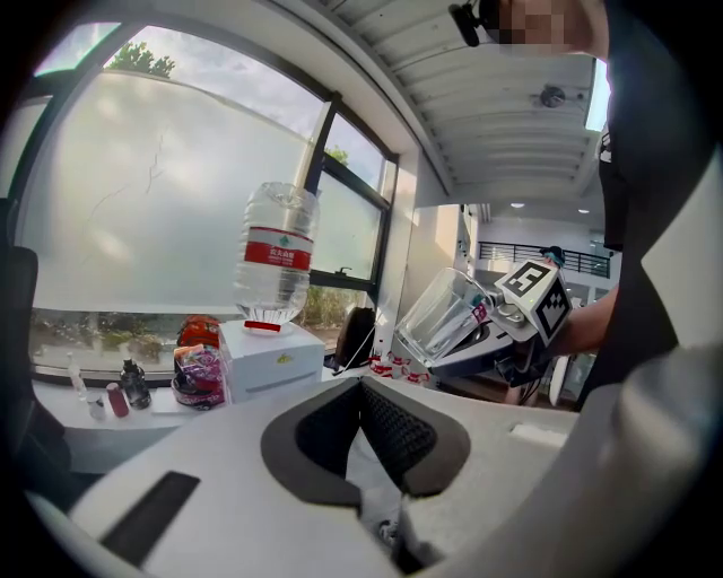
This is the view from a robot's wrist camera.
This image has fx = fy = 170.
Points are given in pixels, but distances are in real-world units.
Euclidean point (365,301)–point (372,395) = 1.71 m
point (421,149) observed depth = 1.60 m
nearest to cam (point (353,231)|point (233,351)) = point (233,351)
